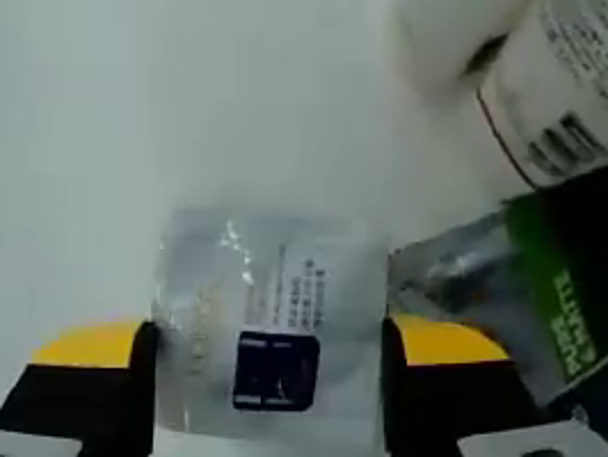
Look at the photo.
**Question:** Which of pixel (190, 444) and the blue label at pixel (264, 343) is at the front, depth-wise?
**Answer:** The blue label at pixel (264, 343).

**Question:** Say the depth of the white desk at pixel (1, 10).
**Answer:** 17.5 cm.

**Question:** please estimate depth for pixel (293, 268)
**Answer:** 13.8 cm.

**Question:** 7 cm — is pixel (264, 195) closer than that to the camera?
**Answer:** Nope.

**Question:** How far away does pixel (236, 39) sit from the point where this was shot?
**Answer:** 17.5 cm.

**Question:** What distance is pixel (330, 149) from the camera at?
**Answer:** 17.1 cm.

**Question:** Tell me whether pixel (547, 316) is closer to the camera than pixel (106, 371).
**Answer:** Nope.

